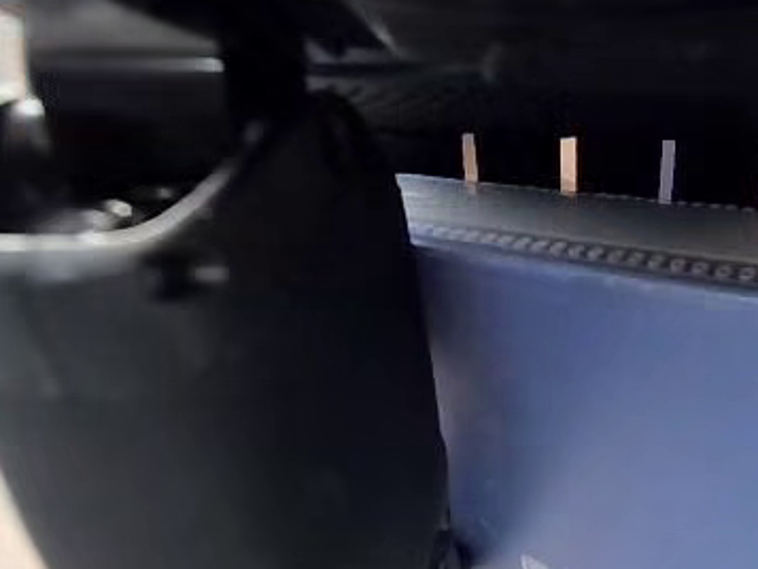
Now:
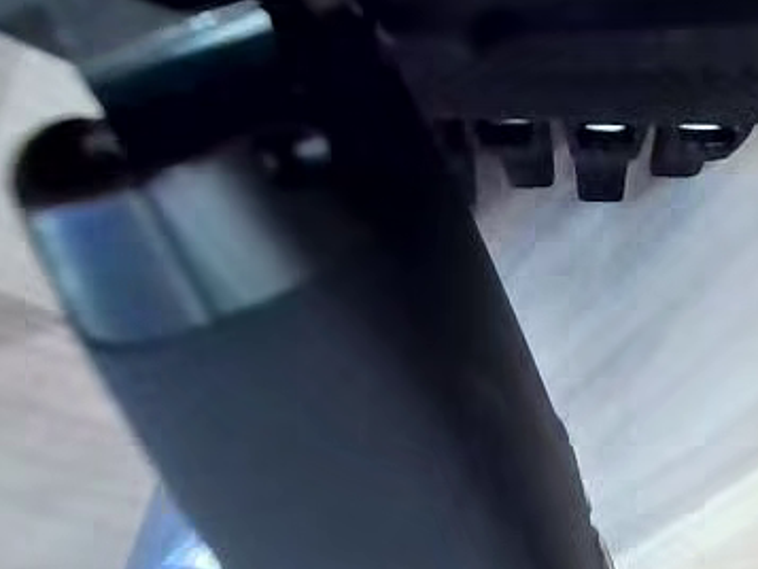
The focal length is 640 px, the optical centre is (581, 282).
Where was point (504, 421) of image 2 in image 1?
on the gripper
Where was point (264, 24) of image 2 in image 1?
moved
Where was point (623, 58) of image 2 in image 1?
on the gripper
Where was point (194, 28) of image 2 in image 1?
moved
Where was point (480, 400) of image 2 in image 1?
on the gripper
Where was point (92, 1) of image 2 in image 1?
on the gripper
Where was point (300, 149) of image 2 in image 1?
on the gripper
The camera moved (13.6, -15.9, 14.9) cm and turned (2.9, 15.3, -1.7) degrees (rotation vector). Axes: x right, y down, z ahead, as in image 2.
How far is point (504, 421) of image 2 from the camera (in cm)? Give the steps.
In image 1: it moves with the camera, so can't triangulate
Estimated depth ≈ 6.8 cm
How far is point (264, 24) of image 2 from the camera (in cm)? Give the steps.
In image 1: it moved, so can't triangulate
Estimated depth ≈ 5.2 cm
